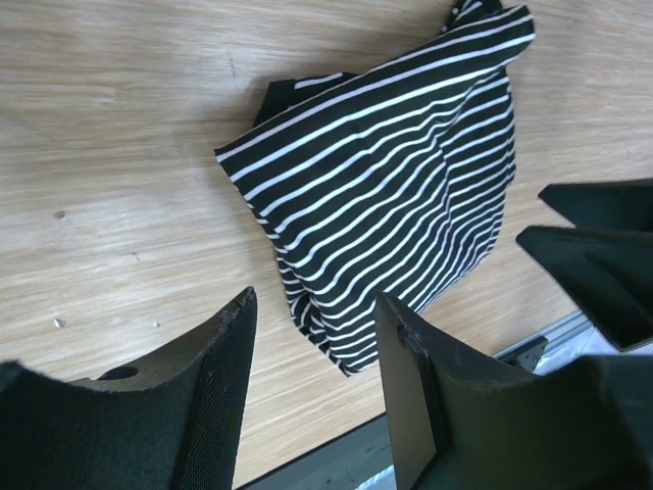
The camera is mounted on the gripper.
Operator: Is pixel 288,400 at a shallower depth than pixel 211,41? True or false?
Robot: false
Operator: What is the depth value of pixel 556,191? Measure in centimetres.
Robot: 27.1
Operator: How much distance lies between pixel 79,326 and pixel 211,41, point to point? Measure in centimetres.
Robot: 14.7
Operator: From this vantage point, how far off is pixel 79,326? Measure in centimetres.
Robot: 19.4
